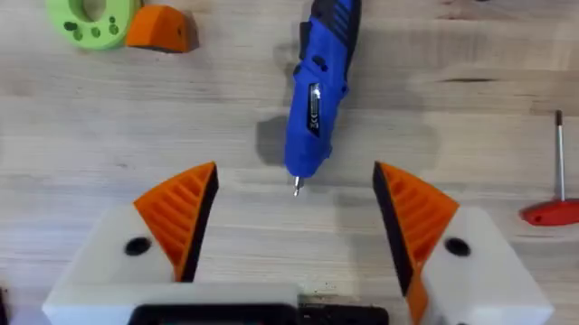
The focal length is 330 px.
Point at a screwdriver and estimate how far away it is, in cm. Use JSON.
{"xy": [328, 32], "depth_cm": 30.0}
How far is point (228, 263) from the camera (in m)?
0.41
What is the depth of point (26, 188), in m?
0.39
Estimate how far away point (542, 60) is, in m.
0.33
